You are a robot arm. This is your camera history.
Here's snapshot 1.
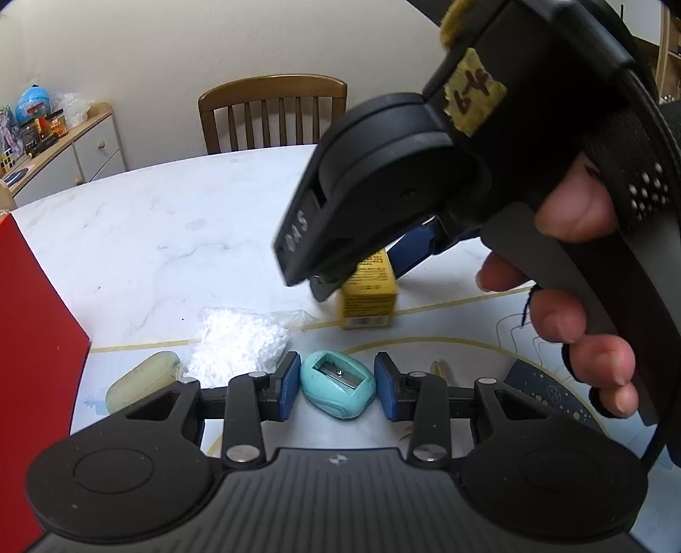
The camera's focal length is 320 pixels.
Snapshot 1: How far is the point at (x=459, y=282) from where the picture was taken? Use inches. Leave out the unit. 8.8
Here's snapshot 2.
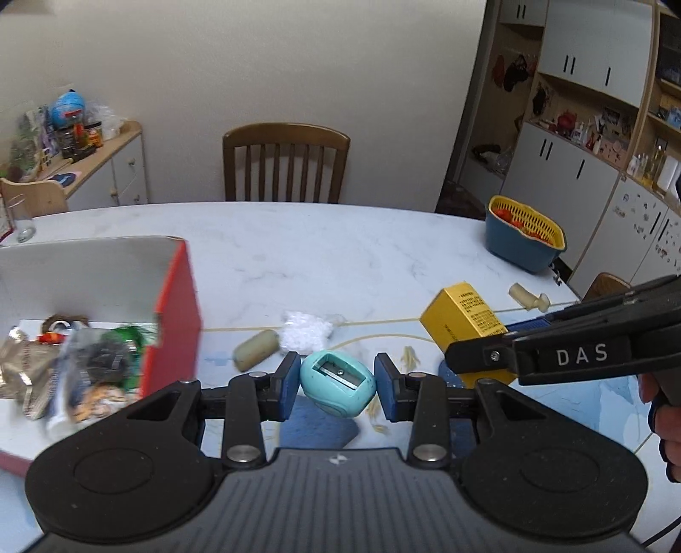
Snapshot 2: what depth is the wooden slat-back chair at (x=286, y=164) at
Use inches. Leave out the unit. 44.5
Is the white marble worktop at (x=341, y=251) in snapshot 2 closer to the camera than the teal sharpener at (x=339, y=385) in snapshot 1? No
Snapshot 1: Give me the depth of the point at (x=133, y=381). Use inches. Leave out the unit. 5.2
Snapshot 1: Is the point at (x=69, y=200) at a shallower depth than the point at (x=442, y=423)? No
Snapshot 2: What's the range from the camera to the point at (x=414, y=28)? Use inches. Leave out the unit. 35.1
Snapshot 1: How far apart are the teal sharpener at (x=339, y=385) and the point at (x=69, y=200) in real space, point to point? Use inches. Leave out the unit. 17.9
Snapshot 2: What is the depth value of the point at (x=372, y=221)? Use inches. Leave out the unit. 22.1
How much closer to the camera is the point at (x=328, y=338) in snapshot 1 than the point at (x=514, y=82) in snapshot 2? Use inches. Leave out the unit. 81.8
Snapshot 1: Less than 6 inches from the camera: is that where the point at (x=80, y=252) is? No
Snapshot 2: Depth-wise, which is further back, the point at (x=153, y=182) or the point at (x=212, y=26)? point at (x=153, y=182)
